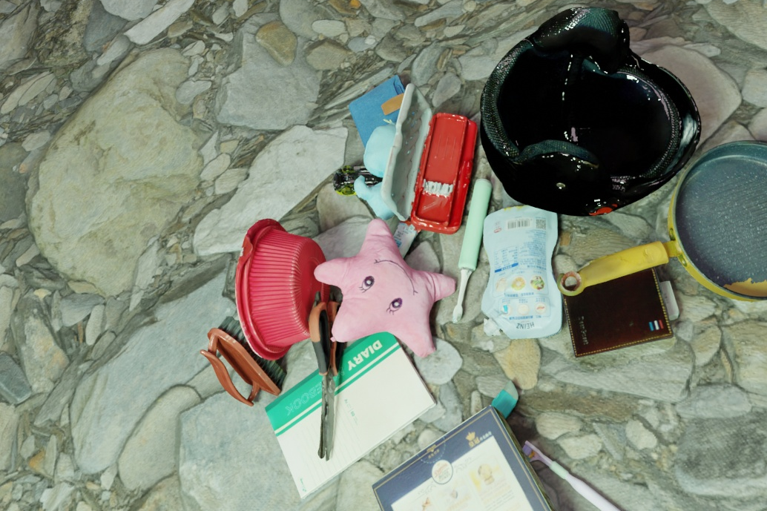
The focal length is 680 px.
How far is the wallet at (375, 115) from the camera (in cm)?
112.7
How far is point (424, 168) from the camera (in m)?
0.97
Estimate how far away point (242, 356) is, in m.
0.88
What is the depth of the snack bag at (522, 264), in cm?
92.0
